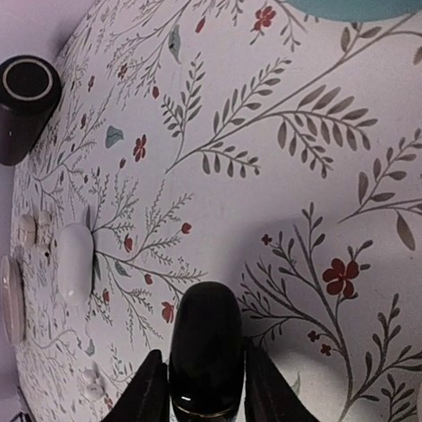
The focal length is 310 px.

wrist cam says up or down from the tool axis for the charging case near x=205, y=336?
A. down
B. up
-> B. up
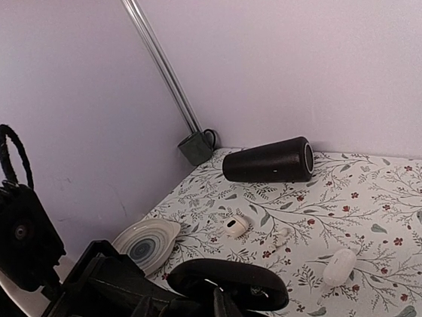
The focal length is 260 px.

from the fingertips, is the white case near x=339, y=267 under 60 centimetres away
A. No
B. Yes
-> B. Yes
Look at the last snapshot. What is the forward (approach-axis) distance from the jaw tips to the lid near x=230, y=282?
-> 0.7 centimetres
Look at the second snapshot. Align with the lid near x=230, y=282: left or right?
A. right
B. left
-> A. right
